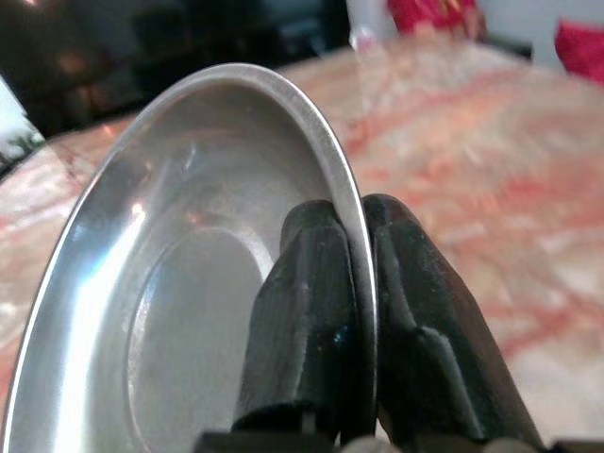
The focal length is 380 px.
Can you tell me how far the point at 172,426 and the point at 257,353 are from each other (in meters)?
0.10

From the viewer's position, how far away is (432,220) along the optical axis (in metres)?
0.29

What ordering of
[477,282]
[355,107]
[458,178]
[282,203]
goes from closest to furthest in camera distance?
[282,203] < [477,282] < [458,178] < [355,107]

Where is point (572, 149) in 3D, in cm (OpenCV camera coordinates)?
(22.9, -6.5, 31.9)

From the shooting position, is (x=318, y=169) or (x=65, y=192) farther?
(x=65, y=192)

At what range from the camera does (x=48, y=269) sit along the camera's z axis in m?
0.18

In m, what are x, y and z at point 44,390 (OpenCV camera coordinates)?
(-0.111, 0.071, 0.162)

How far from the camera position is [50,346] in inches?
6.74

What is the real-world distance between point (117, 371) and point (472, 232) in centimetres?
23.5

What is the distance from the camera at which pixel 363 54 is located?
86.1cm

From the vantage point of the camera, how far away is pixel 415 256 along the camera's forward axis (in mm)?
66

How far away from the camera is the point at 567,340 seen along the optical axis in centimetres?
18.9

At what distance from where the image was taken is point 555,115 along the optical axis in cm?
37.5

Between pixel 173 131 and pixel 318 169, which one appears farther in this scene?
pixel 173 131

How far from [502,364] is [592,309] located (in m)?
0.18

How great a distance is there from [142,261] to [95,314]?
0.03 m

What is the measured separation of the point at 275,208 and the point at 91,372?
117 millimetres

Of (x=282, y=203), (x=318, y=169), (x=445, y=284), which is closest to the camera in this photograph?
(x=445, y=284)

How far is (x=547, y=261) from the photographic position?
23.0cm

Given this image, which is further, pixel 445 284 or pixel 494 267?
pixel 494 267

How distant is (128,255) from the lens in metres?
0.18

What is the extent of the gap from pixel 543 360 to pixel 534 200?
139mm

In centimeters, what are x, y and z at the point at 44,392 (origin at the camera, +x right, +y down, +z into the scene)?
(-11.1, 7.1, 16.1)
